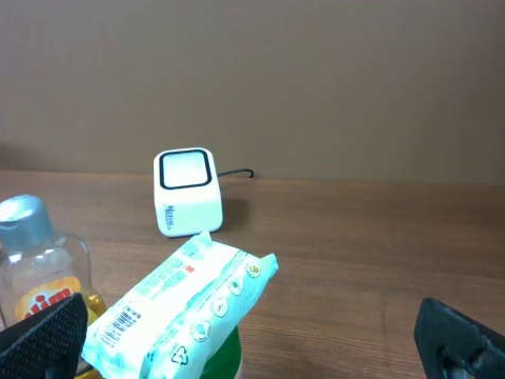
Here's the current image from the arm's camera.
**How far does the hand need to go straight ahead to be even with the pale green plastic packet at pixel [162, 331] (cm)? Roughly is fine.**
6 cm

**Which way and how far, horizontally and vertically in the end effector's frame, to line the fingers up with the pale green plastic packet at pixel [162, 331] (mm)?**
49 mm to the left, then 76 mm down

